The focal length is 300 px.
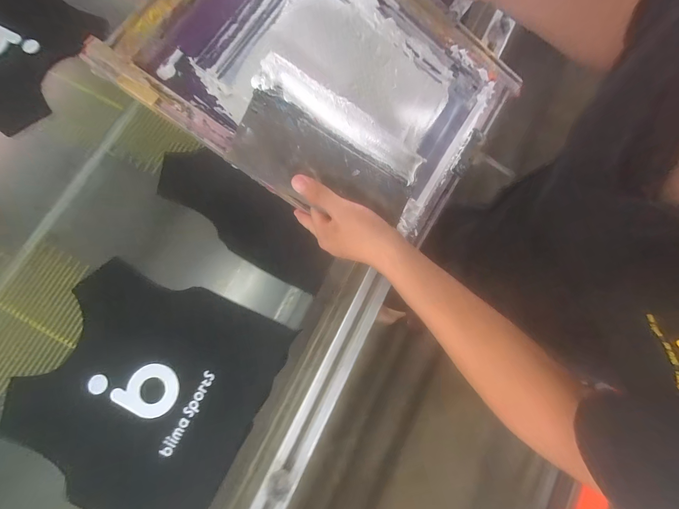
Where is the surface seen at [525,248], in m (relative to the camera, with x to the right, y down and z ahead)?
(0.224, -0.007, 0.355)

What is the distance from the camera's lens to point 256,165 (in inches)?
12.53

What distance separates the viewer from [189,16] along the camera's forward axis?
391 mm

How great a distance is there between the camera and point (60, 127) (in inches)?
25.52

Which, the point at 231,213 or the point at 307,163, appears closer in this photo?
the point at 307,163

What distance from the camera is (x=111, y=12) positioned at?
0.74 metres

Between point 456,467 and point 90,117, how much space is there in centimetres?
171.0

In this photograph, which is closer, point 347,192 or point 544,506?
point 347,192

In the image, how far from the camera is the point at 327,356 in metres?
0.55

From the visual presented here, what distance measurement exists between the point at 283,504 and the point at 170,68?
0.67m

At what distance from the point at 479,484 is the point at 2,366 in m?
1.55

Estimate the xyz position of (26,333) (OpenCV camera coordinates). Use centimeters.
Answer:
(-58.3, 14.7, 55.0)

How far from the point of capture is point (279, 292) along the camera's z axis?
585mm

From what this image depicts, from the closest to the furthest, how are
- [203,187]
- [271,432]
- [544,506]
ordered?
[271,432], [203,187], [544,506]

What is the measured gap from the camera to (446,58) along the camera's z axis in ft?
1.66

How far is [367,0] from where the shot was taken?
0.46m

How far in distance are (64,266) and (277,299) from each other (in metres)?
0.43

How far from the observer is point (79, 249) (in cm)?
59.2

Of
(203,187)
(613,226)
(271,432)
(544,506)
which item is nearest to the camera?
(613,226)

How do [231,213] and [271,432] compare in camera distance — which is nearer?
[271,432]

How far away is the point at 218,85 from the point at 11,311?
1.909 ft

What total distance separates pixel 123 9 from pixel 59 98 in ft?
1.11

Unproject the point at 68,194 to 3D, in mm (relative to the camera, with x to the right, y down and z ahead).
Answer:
(-549, -120, 598)
